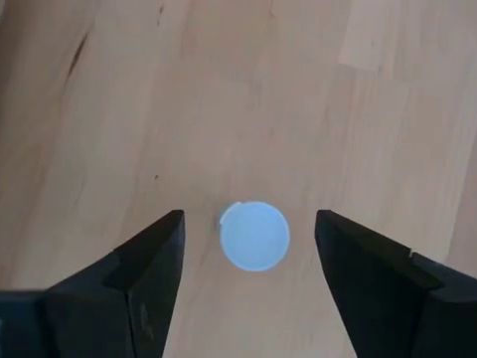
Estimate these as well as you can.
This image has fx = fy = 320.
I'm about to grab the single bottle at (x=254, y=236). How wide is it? 2.6 cm
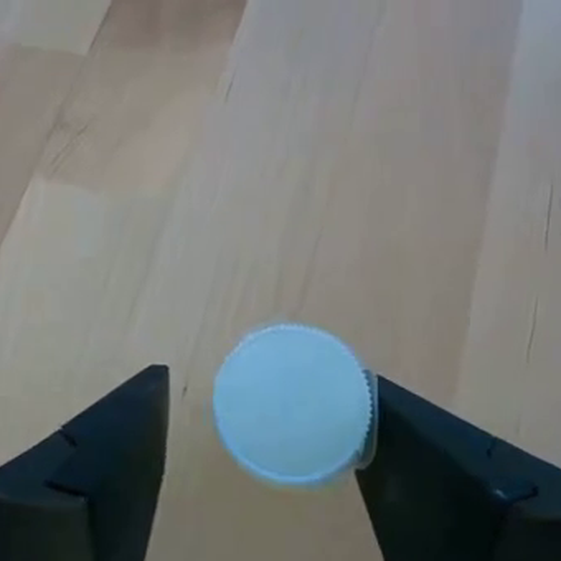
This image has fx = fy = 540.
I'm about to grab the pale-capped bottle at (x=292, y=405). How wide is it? 2.6 cm
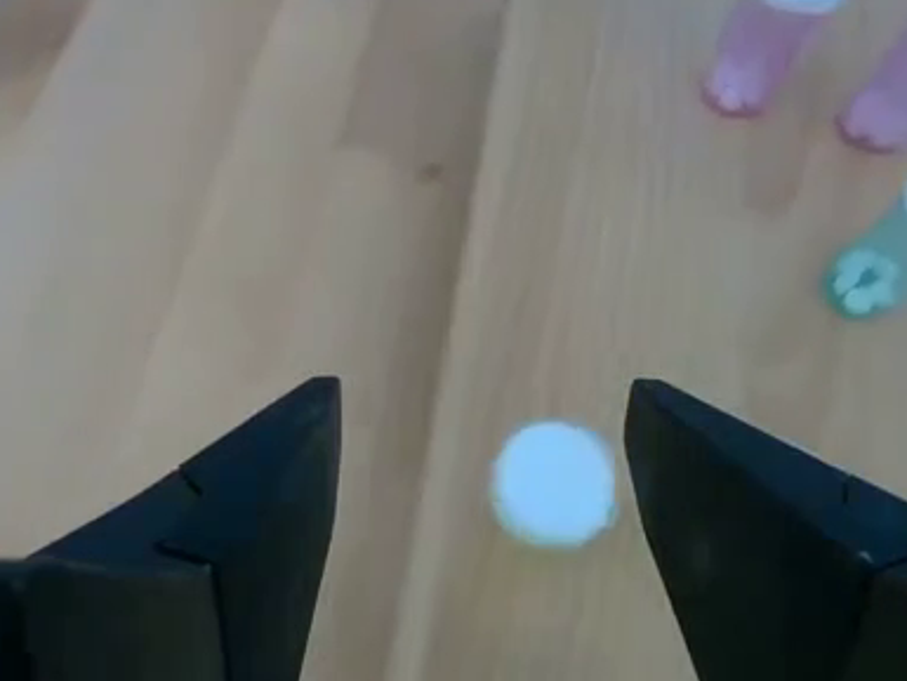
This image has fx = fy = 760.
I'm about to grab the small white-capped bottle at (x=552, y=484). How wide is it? 2.7 cm
